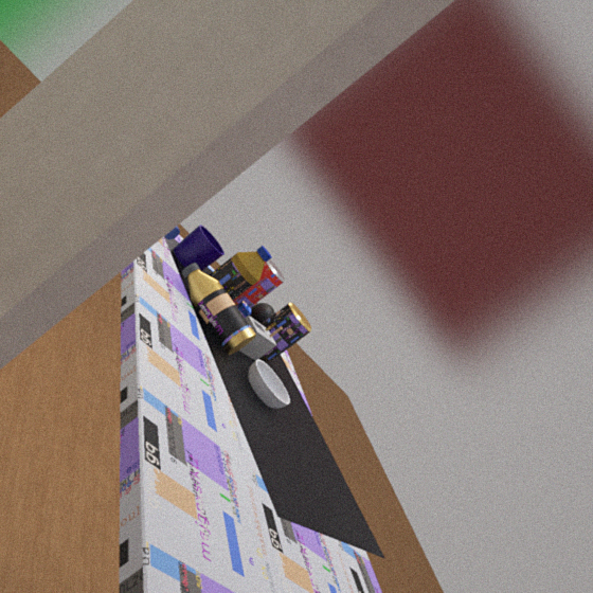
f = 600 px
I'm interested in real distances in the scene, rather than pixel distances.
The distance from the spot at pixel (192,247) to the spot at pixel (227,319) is 20.6 centimetres.
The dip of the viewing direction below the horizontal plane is 8°.
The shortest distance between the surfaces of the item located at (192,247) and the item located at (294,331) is 15.9 centimetres.
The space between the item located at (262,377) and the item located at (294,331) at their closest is 11.0 centimetres.
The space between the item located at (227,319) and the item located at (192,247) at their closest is 7.9 centimetres.
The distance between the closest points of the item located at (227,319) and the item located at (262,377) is 3.2 centimetres.
